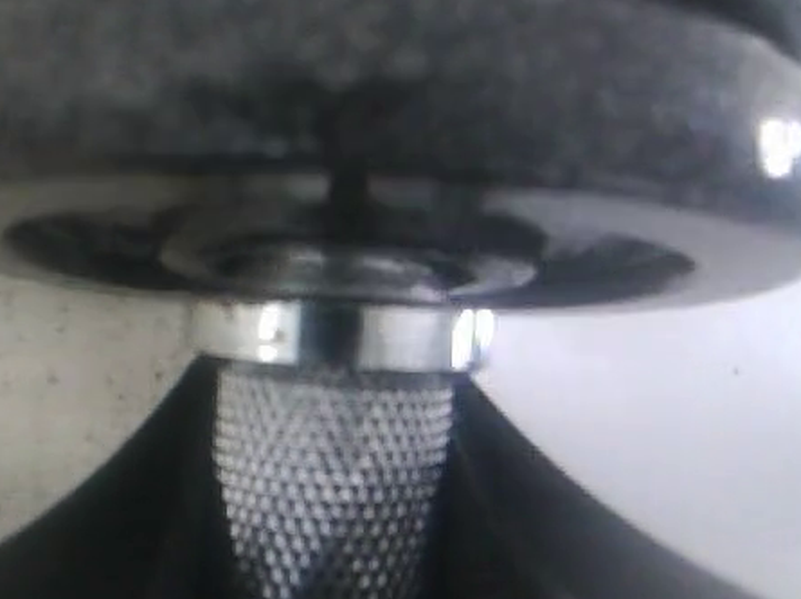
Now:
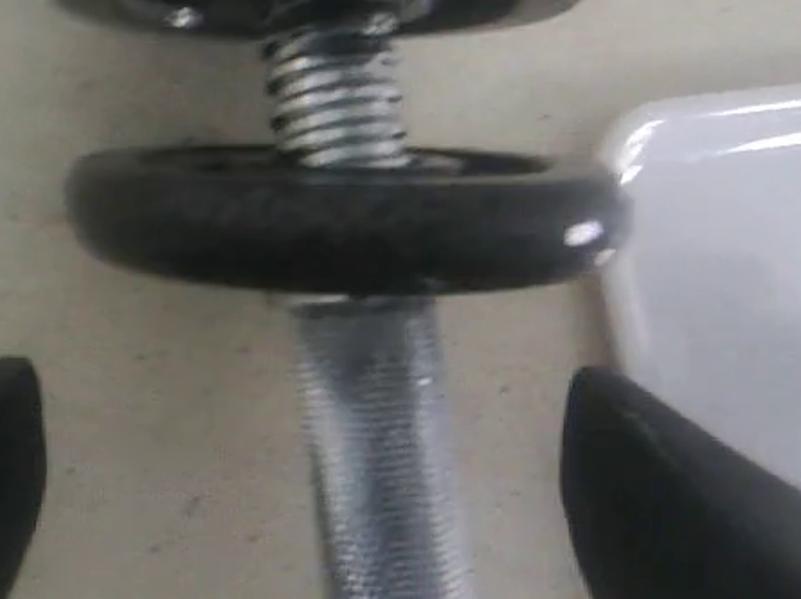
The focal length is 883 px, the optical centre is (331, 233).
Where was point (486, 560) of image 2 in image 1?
out of view
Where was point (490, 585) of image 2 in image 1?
out of view
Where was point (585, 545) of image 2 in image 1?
on the gripper
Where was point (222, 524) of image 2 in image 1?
out of view
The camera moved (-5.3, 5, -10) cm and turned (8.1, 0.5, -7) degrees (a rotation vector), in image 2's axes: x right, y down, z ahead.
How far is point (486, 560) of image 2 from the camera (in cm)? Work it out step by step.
Match in image 1: out of view, so can't triangulate
Depth ≈ 20.9 cm
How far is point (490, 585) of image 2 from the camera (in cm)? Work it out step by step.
Match in image 1: out of view, so can't triangulate
Depth ≈ 20.8 cm
